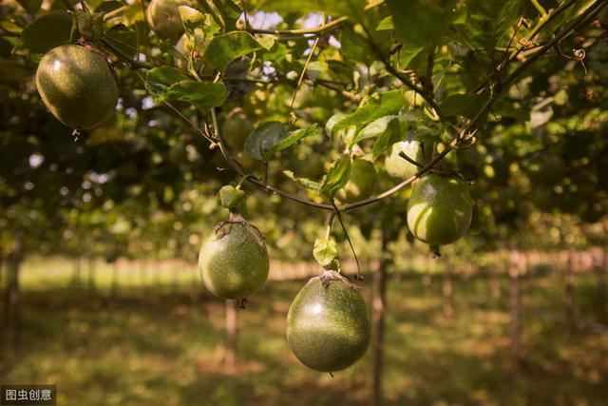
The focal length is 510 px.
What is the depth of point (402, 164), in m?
0.50
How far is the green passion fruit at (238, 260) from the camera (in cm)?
41.6
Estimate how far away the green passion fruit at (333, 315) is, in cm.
40.7
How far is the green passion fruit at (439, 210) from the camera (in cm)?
45.0
